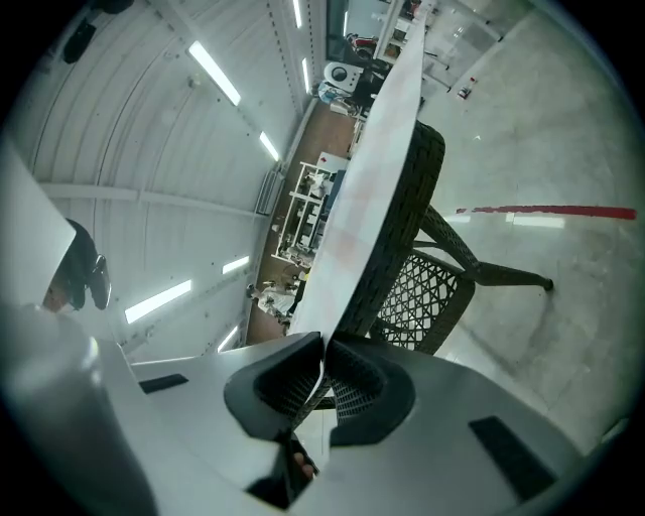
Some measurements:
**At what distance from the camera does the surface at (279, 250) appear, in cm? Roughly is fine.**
442cm

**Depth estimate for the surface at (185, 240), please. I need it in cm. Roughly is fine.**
208cm

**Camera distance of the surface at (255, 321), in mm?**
4952mm

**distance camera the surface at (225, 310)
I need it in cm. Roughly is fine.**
397cm

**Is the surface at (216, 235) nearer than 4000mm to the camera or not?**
yep

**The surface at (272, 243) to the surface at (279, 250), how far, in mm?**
524mm

